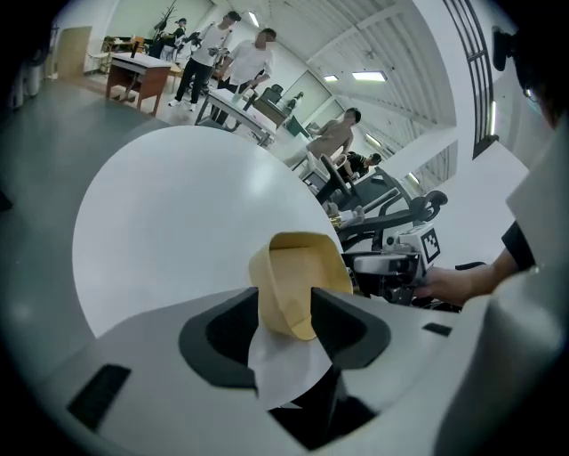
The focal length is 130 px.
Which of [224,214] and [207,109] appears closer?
[224,214]

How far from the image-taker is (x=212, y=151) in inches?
8.38

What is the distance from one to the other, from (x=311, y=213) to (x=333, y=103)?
254.39 inches

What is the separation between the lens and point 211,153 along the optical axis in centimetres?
20.8

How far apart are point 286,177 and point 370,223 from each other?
0.475m

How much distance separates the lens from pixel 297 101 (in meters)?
4.078

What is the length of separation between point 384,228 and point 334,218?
29.3cm

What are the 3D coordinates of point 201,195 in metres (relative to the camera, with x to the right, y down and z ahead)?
(-0.115, -0.041, 0.167)

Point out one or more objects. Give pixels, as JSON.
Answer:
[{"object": "container", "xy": [298, 276]}]

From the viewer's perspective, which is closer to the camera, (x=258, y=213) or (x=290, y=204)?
(x=258, y=213)

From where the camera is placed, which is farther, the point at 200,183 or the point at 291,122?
the point at 291,122

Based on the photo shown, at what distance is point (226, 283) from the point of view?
139mm

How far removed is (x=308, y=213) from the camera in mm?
351

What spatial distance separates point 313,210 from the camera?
378 mm

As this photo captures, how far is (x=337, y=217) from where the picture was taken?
0.775m

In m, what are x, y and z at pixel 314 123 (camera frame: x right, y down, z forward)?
(1.309, -4.377, 4.908)

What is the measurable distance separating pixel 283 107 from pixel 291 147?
103.80 inches

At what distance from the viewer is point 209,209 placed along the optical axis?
0.167 m
